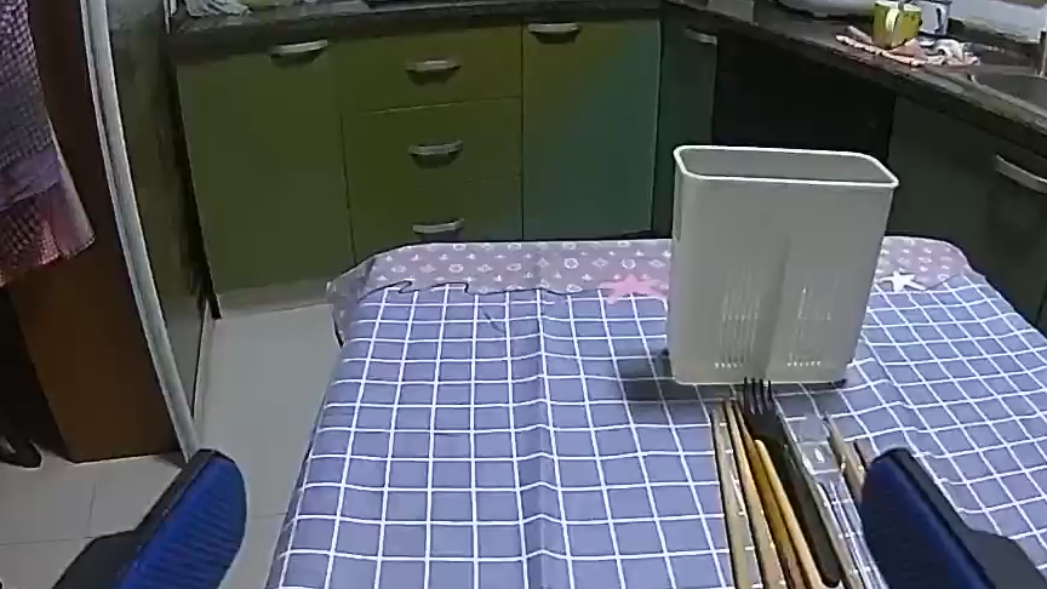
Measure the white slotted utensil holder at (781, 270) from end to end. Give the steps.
Actual span ≈ 16.8 cm
Edge pixels: (772, 384), (787, 150)
Span in the image = √((787 - 772)² + (384 - 150)²) = 234 px
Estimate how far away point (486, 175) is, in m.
2.015
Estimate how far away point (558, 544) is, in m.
0.389
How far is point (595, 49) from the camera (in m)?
1.948
